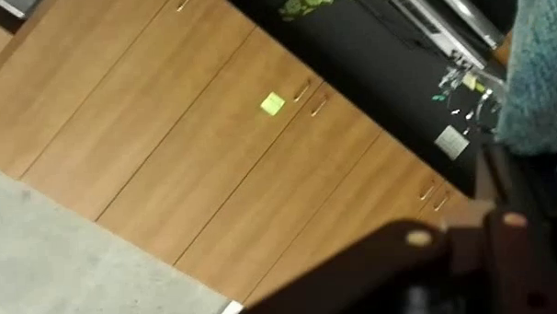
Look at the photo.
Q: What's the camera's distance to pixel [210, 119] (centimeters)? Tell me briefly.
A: Pixel [210, 119] lies at roughly 320.9 centimeters from the camera.
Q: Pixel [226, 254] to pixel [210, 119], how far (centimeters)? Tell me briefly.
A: In the real scene, pixel [226, 254] and pixel [210, 119] are separated by 66.2 centimeters, point to point.
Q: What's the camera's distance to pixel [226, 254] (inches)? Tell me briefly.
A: The depth of pixel [226, 254] is 132.2 inches.
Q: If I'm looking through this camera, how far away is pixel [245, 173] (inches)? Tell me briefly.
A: The distance between the lens and pixel [245, 173] is 130.1 inches.
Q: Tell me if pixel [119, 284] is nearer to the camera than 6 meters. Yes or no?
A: Yes
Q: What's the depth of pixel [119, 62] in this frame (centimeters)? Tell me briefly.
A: Pixel [119, 62] has a depth from the camera of 303.6 centimeters.
